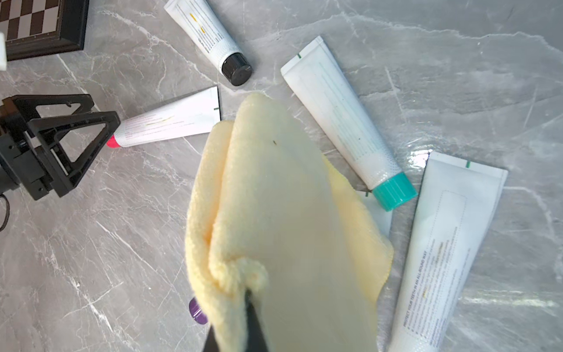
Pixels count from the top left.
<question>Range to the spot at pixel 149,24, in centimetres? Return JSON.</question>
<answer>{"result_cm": 37.0}</answer>
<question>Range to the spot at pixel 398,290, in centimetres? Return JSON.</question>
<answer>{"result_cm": 27.1}</answer>
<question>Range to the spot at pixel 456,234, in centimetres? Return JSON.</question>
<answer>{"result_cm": 24.9}</answer>
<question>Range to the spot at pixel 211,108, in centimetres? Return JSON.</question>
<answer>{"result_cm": 33.2}</answer>
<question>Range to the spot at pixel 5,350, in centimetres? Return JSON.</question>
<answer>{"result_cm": 45.2}</answer>
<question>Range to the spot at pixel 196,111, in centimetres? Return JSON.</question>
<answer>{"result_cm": 33.4}</answer>
